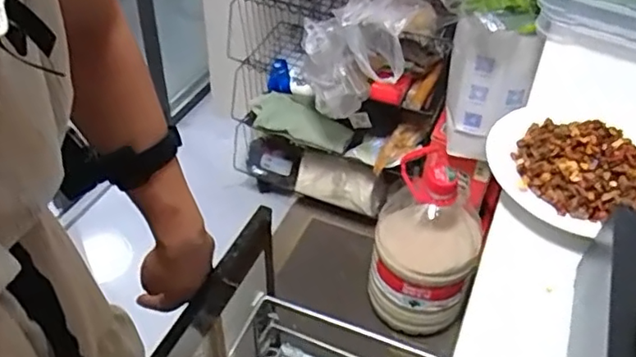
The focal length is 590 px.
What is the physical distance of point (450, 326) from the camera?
1.28m

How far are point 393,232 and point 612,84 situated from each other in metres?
0.52

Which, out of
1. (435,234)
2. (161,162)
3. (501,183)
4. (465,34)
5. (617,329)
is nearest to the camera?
(617,329)

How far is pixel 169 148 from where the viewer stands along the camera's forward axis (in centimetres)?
51.9

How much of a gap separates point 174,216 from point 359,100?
2.596 ft

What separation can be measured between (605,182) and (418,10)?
2.178 ft

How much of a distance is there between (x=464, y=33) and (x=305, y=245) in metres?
0.77

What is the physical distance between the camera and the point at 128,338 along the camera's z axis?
28.62 inches

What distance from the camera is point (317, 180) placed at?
5.038ft

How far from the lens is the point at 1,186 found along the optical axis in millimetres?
327

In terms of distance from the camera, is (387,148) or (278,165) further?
(278,165)

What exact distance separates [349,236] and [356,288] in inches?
5.38

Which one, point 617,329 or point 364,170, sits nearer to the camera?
point 617,329

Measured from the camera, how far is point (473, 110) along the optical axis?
3.681ft

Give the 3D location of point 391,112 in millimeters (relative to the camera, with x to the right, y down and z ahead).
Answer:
(167, -150, 1326)

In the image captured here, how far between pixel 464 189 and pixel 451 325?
0.30 m

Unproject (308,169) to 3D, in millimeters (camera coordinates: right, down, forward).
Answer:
(-23, -24, 1545)

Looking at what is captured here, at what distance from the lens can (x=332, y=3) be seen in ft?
4.57

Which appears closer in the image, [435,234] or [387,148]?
[435,234]

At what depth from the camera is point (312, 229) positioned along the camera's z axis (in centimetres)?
161.8

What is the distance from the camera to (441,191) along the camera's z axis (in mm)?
1150

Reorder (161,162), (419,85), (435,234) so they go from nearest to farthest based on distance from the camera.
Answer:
(161,162) < (435,234) < (419,85)

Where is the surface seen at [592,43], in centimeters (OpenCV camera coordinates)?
(40.1, -19.7, 84.7)
